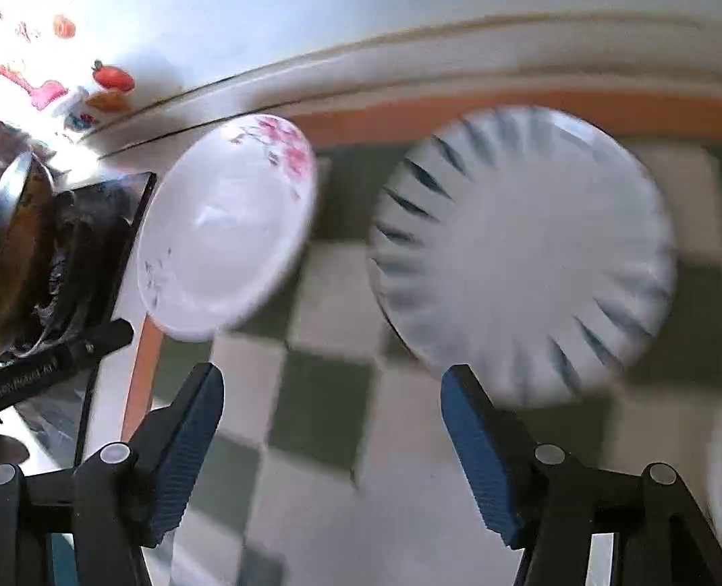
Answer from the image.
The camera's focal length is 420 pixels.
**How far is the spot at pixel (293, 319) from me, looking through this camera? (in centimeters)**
29.2

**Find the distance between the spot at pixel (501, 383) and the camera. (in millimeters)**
222

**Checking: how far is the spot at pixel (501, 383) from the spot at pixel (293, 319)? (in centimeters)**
14.8

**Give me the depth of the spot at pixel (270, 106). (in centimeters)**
37.0

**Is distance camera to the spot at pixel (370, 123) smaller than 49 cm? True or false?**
True.

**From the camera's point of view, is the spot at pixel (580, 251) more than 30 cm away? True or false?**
False.

